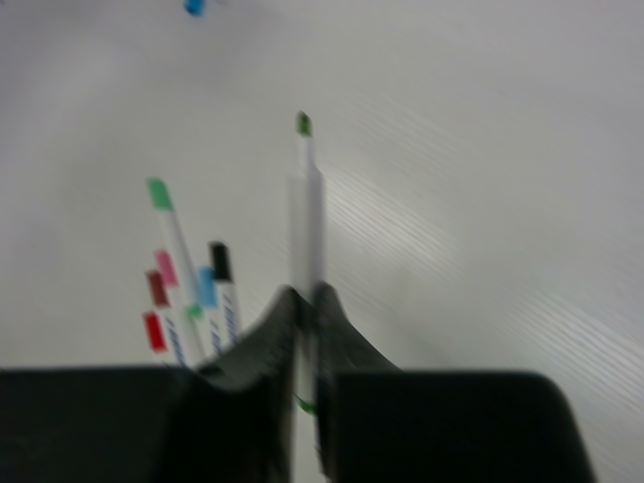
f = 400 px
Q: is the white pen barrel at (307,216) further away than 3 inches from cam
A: Yes.
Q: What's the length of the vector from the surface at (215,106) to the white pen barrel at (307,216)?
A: It comes to 9.3 inches.
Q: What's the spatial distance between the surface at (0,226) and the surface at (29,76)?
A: ~6.4 inches
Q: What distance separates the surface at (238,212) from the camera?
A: 12.1 inches or so.
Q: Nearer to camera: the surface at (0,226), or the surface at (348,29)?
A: It looks like the surface at (348,29) is nearer.
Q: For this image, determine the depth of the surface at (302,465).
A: The surface at (302,465) sits about 4.2 inches away.
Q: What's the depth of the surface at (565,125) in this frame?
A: Approximately 9.3 inches.
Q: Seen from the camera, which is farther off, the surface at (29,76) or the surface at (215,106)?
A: Farther: the surface at (29,76)
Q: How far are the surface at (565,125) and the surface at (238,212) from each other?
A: Approximately 8.9 inches.
